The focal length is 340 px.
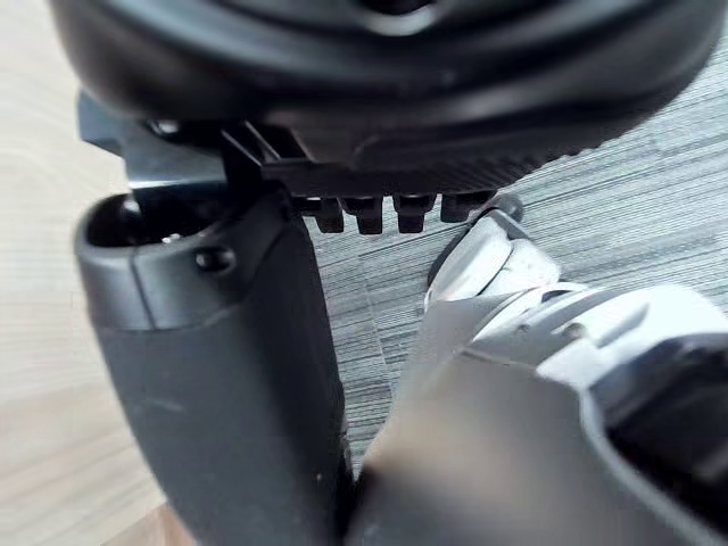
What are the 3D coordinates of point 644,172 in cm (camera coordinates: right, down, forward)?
(41.6, -16.2, 52.2)

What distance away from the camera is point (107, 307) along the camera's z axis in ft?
0.14

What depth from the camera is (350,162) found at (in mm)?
62

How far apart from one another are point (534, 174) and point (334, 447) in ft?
1.95

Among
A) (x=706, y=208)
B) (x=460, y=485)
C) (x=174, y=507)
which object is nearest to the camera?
(x=174, y=507)

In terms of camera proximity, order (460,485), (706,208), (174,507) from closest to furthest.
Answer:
(174,507) → (460,485) → (706,208)

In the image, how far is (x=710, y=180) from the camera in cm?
50.0

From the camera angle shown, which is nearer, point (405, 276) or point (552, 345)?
point (552, 345)

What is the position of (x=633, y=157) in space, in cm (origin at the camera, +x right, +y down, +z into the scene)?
(40.1, -18.6, 52.6)

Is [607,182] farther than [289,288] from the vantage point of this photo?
Yes

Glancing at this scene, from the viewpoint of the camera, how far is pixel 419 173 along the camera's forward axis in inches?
2.72

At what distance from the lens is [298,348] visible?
0.06 metres

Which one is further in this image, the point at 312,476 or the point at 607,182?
the point at 607,182

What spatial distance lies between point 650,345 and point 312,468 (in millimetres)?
64

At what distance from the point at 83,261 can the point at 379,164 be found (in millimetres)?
46

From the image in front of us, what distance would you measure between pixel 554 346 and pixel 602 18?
60 millimetres

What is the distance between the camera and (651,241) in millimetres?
517

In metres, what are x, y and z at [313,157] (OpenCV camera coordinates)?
(-0.010, -0.021, 0.061)

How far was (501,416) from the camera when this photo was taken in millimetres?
64

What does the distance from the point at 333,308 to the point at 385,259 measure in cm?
13.3

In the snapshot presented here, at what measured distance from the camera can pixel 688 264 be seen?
50.5cm

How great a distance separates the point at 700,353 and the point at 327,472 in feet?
0.22

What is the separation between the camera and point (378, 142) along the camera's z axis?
0.06 metres
